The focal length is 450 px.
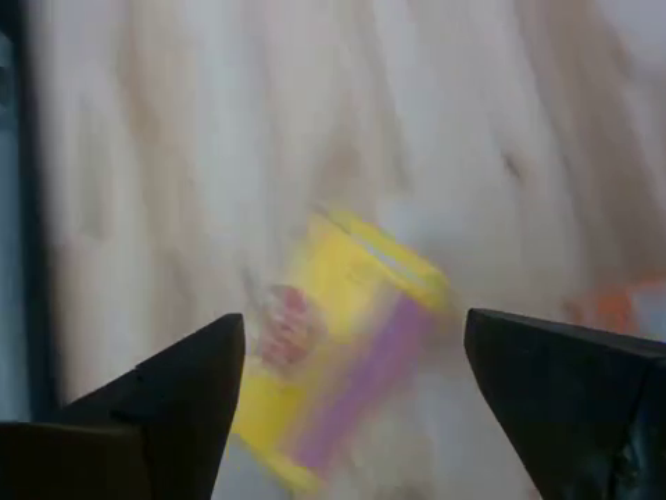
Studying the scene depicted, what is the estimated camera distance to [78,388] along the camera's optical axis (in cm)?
29.4

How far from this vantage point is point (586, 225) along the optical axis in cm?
22.9

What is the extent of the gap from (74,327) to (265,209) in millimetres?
161

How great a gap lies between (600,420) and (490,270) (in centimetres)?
18.1

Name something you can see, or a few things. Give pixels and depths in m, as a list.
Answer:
- yellow box [335,334]: 0.116 m

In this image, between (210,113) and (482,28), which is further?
(210,113)

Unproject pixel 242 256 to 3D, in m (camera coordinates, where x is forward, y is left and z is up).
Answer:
(0.275, 0.056, -0.004)

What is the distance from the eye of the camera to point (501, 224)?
24.1cm

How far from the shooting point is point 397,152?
255 mm

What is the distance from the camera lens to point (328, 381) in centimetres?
11.7

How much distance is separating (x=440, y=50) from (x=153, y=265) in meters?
0.219

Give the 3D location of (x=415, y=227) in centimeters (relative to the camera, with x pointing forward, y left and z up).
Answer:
(25.2, -4.5, 1.3)

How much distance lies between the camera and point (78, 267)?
0.306m

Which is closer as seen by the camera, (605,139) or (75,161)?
(605,139)

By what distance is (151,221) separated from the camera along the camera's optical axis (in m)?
0.294

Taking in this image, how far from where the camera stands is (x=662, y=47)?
231 mm

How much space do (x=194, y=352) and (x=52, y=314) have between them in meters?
0.276

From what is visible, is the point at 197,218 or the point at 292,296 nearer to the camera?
the point at 292,296
